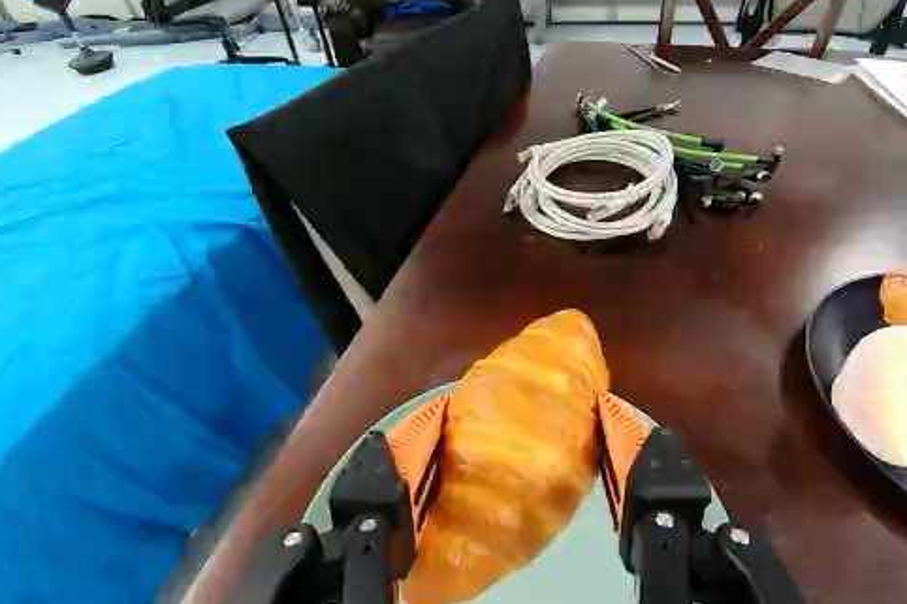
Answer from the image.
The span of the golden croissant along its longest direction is 0.11 meters.
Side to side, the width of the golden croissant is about 0.06 meters.
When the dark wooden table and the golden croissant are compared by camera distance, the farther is the dark wooden table.
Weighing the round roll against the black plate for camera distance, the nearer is the round roll.
